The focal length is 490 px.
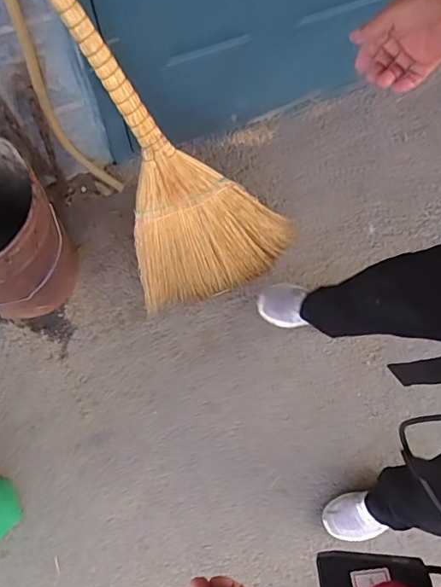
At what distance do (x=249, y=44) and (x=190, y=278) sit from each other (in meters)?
0.533

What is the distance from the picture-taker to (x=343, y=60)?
1.303 m

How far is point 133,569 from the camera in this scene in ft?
3.298

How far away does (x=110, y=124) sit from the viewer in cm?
120.5

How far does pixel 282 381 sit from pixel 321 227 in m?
0.421

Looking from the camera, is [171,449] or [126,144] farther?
[126,144]

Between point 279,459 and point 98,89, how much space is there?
918 millimetres

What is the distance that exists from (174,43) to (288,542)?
3.645ft

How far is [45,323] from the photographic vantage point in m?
1.185

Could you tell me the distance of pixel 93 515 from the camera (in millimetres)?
1042

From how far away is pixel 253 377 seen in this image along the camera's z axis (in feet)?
3.813

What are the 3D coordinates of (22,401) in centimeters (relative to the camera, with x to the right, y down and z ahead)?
(-46.7, 25.6, 111.6)

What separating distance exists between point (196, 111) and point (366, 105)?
1.551ft

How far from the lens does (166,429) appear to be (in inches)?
44.23

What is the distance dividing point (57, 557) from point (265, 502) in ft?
1.564

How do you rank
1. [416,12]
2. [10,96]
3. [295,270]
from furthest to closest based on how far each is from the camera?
[295,270]
[10,96]
[416,12]

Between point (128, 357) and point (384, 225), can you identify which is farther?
point (384, 225)

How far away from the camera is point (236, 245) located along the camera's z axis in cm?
121.9

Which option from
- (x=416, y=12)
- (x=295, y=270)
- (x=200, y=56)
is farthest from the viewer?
(x=295, y=270)

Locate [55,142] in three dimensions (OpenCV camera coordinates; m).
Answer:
(-0.383, -0.345, 1.171)

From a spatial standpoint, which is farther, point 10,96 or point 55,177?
point 55,177

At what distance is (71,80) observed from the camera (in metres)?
1.066

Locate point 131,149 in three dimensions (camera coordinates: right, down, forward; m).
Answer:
(-0.229, -0.361, 1.292)
